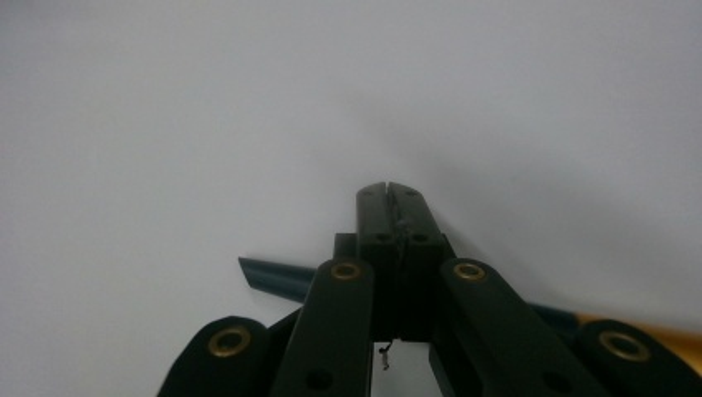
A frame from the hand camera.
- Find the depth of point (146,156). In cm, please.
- Approximately 15 centimetres.
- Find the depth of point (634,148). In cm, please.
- Approximately 12 centimetres.
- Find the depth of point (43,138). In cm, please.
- Approximately 17 centimetres.
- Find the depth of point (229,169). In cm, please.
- Approximately 14 centimetres.
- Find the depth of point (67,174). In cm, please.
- Approximately 15 centimetres.
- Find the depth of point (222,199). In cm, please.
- Approximately 14 centimetres.
